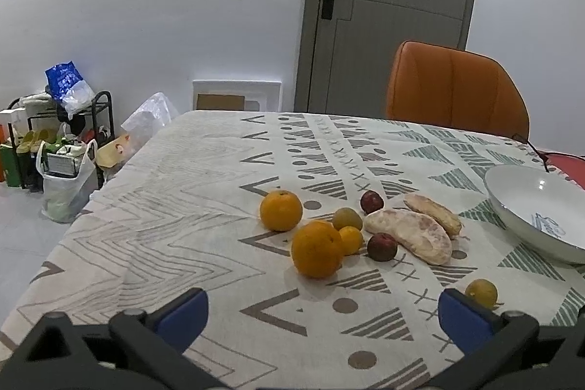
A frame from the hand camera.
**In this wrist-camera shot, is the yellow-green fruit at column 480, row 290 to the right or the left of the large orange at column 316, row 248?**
right

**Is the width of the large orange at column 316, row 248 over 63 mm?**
no

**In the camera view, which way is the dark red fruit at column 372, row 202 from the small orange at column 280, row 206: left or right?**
right

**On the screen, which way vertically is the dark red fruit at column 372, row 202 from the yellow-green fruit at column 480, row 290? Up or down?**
up

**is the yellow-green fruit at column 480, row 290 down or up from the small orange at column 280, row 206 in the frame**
down

